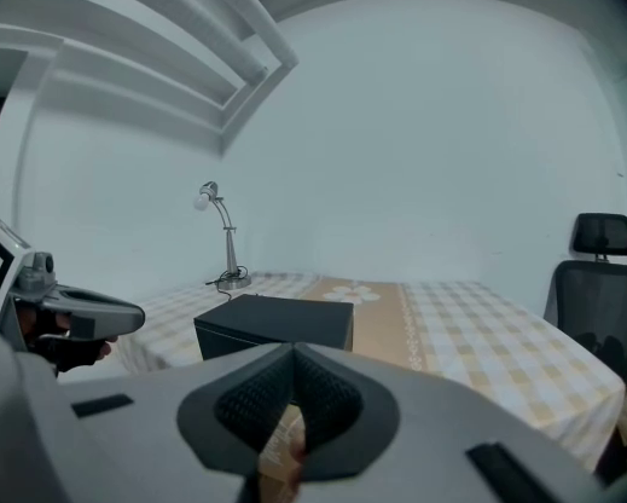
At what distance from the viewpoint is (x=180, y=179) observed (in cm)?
70.0

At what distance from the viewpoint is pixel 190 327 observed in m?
0.357

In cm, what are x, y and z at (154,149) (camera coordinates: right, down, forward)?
(-68.9, -46.1, 56.1)

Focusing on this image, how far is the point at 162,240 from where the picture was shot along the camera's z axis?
0.625m

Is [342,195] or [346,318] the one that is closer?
[346,318]

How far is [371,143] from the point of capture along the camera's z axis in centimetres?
66.3

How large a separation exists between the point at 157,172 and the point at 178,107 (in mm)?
404

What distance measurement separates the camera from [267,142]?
81.3cm

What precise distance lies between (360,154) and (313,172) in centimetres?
21.0

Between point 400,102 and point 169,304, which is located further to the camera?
point 400,102

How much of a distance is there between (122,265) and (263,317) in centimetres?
68.5

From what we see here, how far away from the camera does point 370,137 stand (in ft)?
2.168

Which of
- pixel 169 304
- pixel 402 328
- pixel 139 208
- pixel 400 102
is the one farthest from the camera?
pixel 400 102

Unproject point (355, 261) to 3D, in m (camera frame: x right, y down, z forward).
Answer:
(0.173, 0.042, 0.738)

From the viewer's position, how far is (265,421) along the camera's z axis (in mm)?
64

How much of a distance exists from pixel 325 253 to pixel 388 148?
49.8 cm

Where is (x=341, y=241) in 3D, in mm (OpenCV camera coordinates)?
(115, -42, 749)

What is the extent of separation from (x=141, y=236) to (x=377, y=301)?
2.920 ft

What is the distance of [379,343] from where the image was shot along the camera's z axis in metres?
0.307

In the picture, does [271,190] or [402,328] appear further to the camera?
[271,190]

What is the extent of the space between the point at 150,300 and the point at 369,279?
2.803ft

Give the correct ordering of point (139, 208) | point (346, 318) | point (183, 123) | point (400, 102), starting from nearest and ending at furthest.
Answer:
point (346, 318)
point (139, 208)
point (400, 102)
point (183, 123)

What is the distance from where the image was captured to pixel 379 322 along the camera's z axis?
38.7 cm
